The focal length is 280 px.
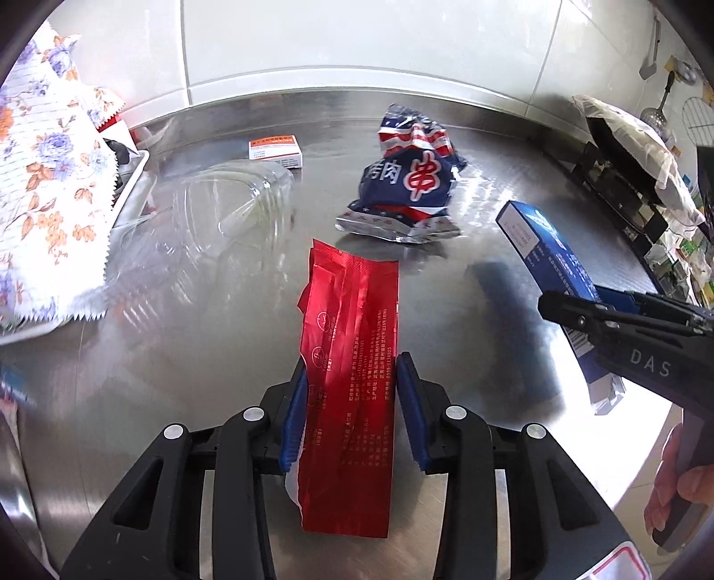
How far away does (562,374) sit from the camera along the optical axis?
14.3 cm

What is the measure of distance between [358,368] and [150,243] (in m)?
0.188

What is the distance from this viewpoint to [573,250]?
0.735 feet

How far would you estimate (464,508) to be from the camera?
4.1 cm

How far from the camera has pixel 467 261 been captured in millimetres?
191

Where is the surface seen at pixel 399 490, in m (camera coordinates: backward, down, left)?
(-0.104, 0.092, -0.021)

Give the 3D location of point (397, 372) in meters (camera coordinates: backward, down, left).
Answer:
(-0.106, 0.031, -0.017)

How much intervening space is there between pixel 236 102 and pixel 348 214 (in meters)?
0.252

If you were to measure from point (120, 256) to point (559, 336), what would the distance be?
0.346m

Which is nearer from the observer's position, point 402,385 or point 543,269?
point 402,385

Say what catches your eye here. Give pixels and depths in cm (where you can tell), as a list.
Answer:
- floral cloth (49, 188)
- red packet (353, 379): 10.7 cm

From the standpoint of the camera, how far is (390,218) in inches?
6.97

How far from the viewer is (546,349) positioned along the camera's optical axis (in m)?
0.154

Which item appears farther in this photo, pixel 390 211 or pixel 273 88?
pixel 273 88

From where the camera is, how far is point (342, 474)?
85 mm

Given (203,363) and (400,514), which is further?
(203,363)

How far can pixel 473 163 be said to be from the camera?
293 mm

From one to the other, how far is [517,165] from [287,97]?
1.109ft
